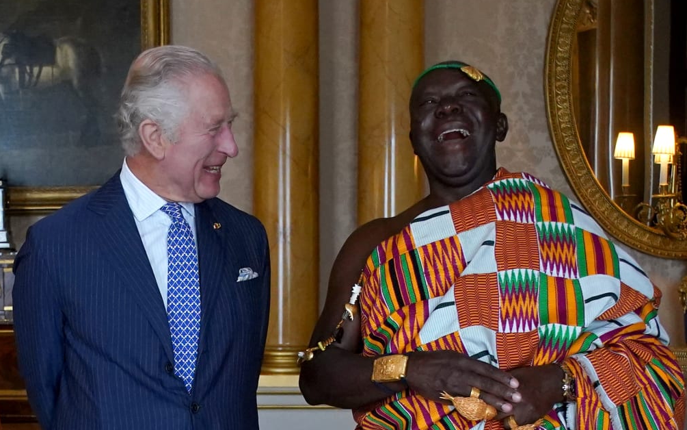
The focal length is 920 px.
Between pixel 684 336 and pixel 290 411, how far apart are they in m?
2.23

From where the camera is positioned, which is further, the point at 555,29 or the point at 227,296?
the point at 555,29

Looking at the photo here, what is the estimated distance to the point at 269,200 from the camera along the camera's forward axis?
5.10m

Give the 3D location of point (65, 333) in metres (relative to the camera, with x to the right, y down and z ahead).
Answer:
(-0.67, 0.28, 2.22)

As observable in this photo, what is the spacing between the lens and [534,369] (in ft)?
7.02

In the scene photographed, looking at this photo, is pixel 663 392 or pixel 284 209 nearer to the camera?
pixel 663 392

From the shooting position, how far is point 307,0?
202 inches

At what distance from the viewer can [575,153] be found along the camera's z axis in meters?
5.35

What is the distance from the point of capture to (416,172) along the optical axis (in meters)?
5.16

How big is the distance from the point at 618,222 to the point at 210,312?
3.56 meters

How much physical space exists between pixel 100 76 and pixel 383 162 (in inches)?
70.5

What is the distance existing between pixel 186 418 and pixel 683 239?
3.79 m

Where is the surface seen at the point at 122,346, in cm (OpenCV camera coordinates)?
(-51, 31, 215)

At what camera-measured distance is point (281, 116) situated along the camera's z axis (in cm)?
510

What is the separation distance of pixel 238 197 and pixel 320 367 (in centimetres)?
323

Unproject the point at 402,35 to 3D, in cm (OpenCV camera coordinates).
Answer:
(33, -100, 515)

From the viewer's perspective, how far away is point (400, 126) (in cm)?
515

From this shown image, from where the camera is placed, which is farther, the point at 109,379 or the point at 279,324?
the point at 279,324

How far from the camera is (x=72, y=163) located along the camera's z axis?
5.51 meters

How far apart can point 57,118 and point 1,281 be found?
1030 millimetres

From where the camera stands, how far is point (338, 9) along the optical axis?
553cm
